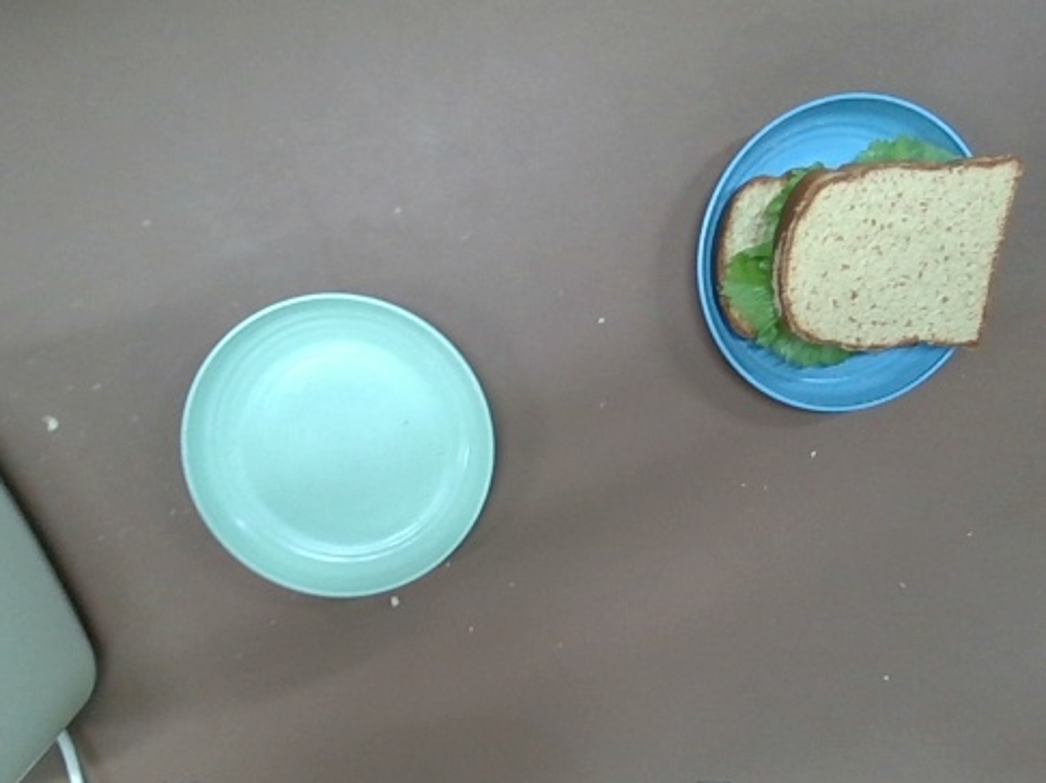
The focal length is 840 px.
The real-world width of the mint-green plate at (336,424) is close to 199 millimetres.
The photo places the mint-green plate at (336,424) at a depth of 549 millimetres.
From the viewpoint of this photo, the blue plate at (829,132) is 529 millimetres away.
